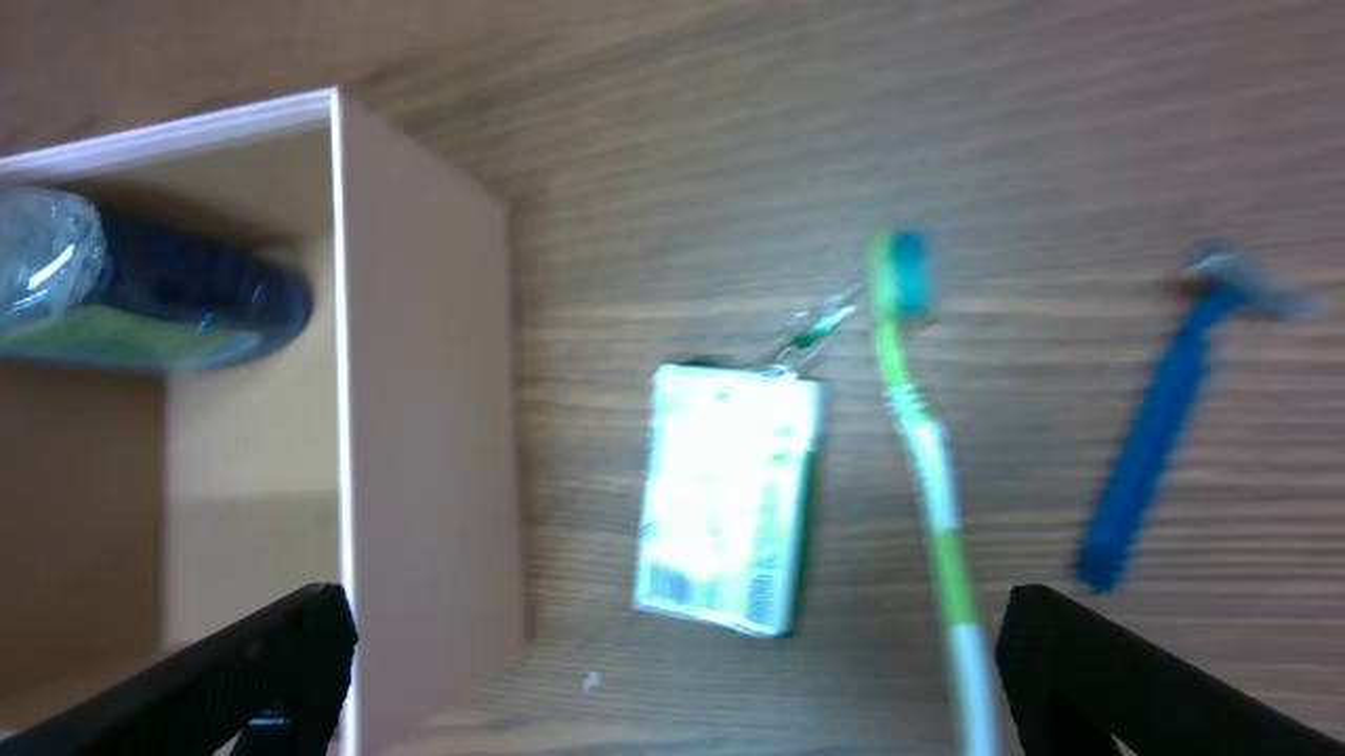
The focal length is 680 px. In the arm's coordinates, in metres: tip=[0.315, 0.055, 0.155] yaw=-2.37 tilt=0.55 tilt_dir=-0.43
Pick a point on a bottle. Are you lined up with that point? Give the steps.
Bottle: at (129, 295)
Where the gripper would land: (757, 514)
Gap right in the image ~ -0.210 m
Gap up in the image ~ 0.072 m
Image right, in the arm's axes = (cos(yaw), sin(yaw)) = (cos(-2.37), sin(-2.37)) = (-0.717, -0.697)
Image up, in the arm's axes = (-sin(yaw), cos(yaw)) = (0.697, -0.717)
Move = gap right * image right + gap up * image up = -0.210 * (-0.717, -0.697) + 0.072 * (0.697, -0.717) = (0.201, 0.095) m
Goal = tip + move = (0.315, 0.055) + (0.201, 0.095) = (0.516, 0.150) m
Length of the move = sqrt(0.201**2 + 0.095**2) = 0.222 m
Lined up (within 0.02 m)? 0.222 >= 0.02, so no
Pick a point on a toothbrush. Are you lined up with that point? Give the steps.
Toothbrush: at (898, 276)
Where the gripper would land: (757, 514)
Gap right in the image ~ 0.048 m
Gap up in the image ~ 0.082 m
Image right, in the arm's axes = (cos(yaw), sin(yaw)) = (cos(-2.37), sin(-2.37)) = (-0.717, -0.697)
Image up, in the arm's axes = (-sin(yaw), cos(yaw)) = (0.697, -0.717)
Move = gap right * image right + gap up * image up = 0.048 * (-0.717, -0.697) + 0.082 * (0.697, -0.717) = (0.023, -0.092) m
Goal = tip + move = (0.315, 0.055) + (0.023, -0.092) = (0.338, -0.037) m
Length of the move = sqrt(0.023**2 + (-0.092)**2) = 0.095 m
Lined up (within 0.02 m)? 0.095 >= 0.02, so no
